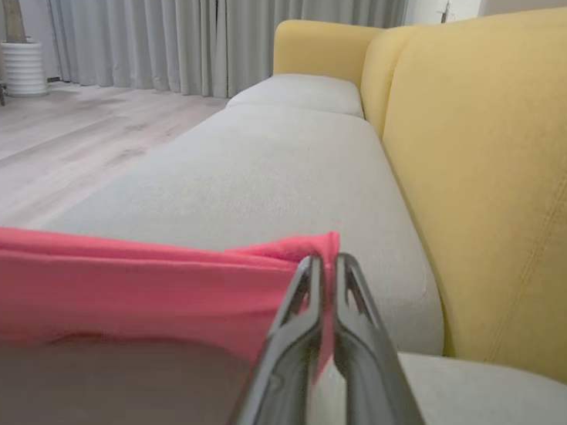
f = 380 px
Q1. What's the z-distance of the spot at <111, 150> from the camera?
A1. approximately 198.3 cm

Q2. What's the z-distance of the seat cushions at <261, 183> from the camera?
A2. approximately 65.5 cm

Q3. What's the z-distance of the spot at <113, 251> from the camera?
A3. approximately 17.6 cm

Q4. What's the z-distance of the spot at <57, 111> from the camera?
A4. approximately 262.6 cm

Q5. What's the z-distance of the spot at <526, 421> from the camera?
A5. approximately 25.5 cm

